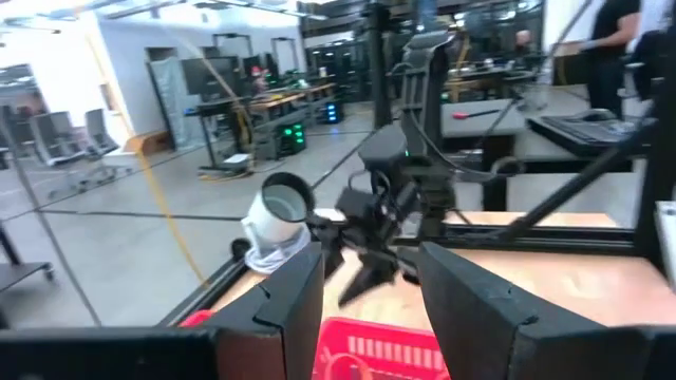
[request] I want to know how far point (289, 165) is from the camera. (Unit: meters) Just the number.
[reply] 4.66
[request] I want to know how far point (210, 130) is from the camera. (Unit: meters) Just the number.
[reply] 4.85
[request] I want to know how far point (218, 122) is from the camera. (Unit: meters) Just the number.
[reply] 4.92
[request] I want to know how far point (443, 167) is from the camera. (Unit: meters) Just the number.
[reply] 0.53
